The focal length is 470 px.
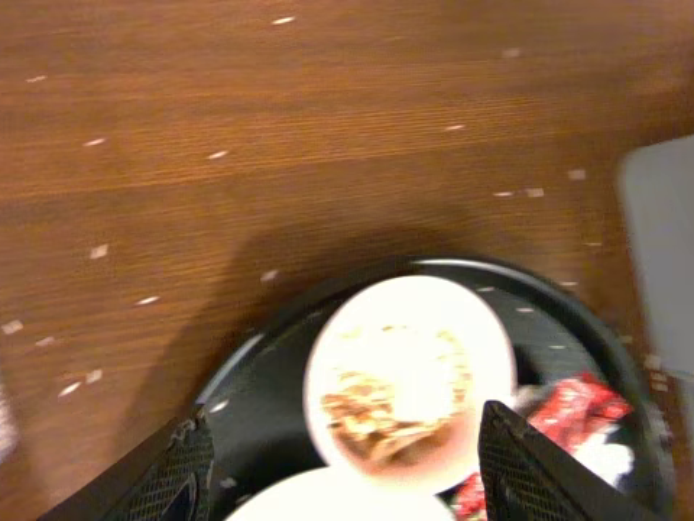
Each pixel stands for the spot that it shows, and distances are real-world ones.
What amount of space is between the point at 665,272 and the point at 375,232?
0.739 feet

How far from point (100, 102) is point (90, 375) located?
15.5 centimetres

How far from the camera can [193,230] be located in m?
0.28

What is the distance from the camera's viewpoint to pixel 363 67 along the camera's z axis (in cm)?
31.2

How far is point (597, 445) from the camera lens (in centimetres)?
32.7

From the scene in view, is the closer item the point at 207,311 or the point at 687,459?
the point at 207,311

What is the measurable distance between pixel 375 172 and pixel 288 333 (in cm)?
11.8

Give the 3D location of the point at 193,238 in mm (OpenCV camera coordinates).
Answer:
(-91, -13, 277)

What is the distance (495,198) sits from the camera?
13.10 inches

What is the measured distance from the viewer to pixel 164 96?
27.8cm

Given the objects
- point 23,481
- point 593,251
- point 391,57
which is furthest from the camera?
point 593,251

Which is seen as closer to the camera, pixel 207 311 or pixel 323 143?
pixel 207 311

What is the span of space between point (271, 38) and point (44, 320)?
0.21m

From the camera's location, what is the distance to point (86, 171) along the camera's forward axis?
26.4cm

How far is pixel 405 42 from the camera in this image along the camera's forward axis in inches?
12.66

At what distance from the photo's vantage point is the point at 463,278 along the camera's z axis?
0.31m

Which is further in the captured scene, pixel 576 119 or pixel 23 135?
pixel 576 119

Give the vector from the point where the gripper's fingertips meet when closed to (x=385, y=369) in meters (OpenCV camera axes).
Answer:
(0.023, 0.031, 0.183)

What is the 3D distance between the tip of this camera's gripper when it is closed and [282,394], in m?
0.20

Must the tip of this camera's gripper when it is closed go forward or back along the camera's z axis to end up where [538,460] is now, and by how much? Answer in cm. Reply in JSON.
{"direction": "back", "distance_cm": 2.7}

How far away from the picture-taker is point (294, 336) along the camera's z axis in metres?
0.29

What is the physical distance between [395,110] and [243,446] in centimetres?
23.4

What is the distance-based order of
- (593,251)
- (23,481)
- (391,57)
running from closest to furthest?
(23,481) < (391,57) < (593,251)

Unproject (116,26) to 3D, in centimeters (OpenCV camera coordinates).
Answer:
(-13.5, -13.7, 27.3)

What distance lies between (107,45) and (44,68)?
3.7cm

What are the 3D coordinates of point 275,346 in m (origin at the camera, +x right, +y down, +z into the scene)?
(-0.043, 0.052, 0.282)

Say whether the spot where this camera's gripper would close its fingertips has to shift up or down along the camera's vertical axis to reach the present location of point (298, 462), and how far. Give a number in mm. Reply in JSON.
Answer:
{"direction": "down", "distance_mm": 89}
